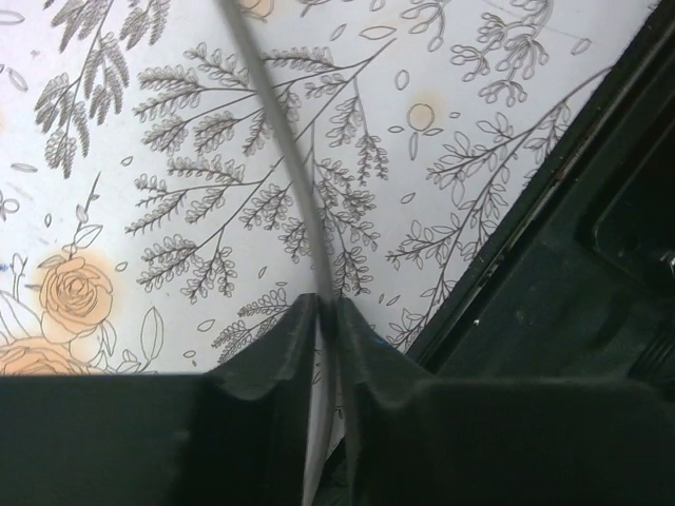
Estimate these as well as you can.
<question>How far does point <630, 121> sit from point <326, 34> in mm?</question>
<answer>109</answer>
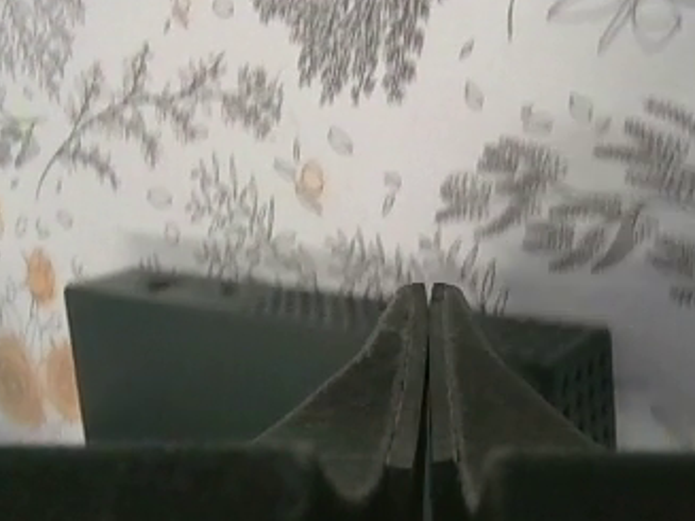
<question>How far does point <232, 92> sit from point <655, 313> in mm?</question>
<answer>123</answer>
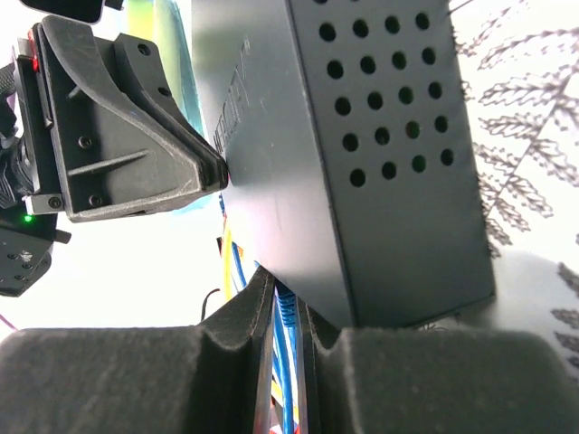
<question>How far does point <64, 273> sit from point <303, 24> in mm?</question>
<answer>828</answer>
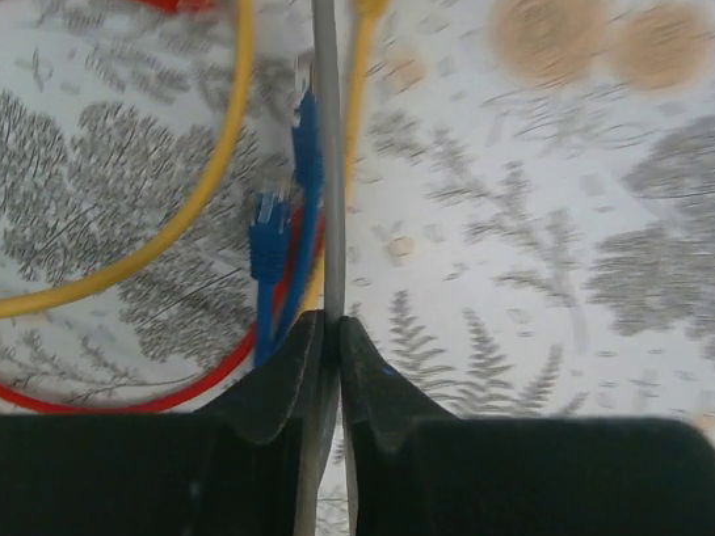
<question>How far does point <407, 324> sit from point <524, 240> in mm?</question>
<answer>58</answer>
